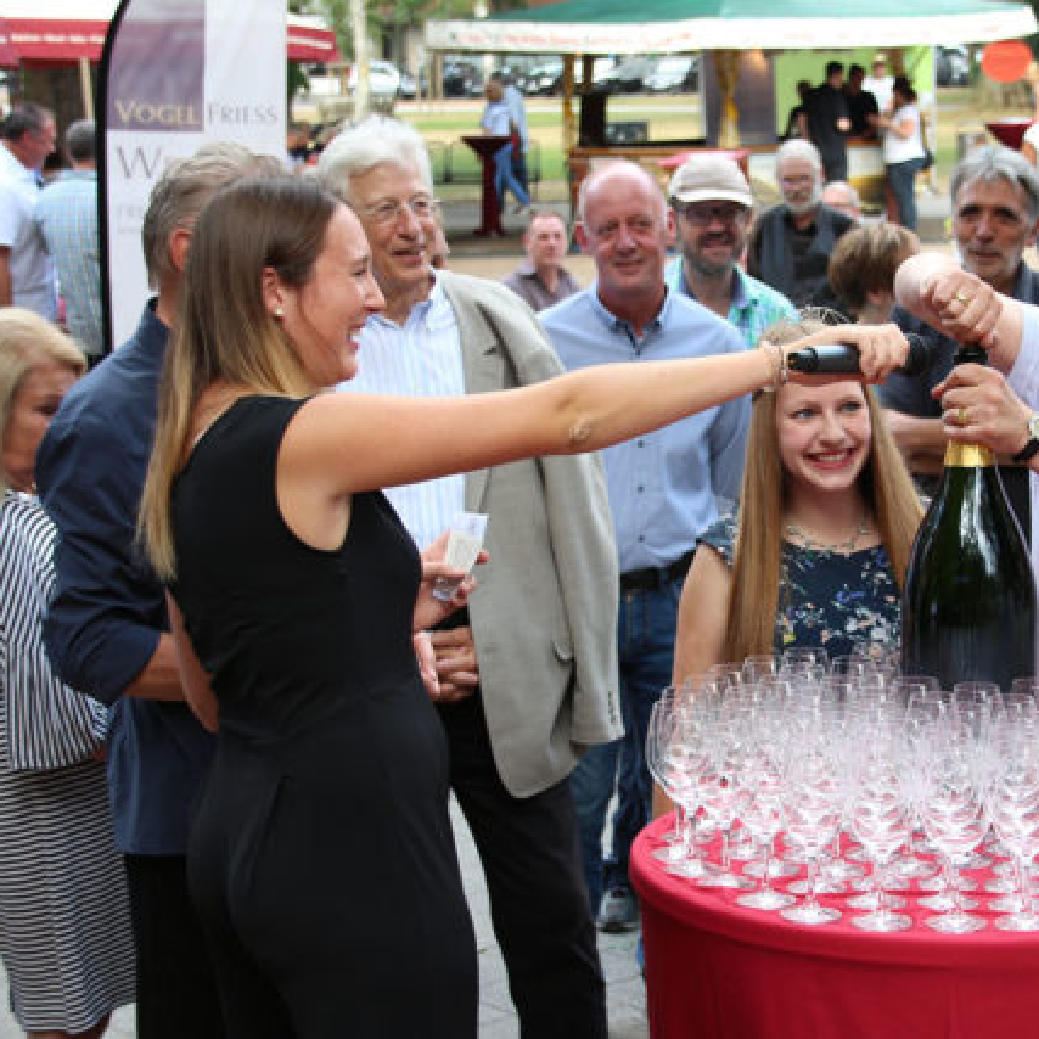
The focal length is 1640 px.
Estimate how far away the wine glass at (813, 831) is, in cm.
243.9
